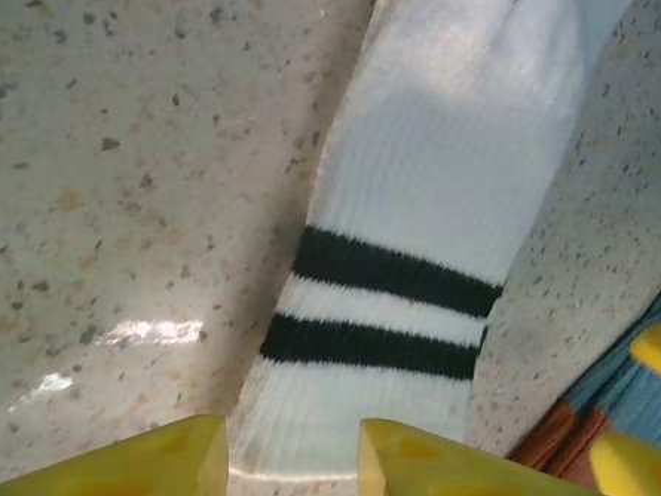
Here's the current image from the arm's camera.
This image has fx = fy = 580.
### From the camera, how far is point (x=119, y=303), in centimeters?
Point (x=119, y=303) sits about 10.4 centimeters away.

### What's the distance to point (x=395, y=296) from the camera position, in centimeters?
Around 13.4 centimeters.

### Can you tell how far point (x=444, y=101) is from the camera, in centimeters?
Looks like 12.5 centimeters.

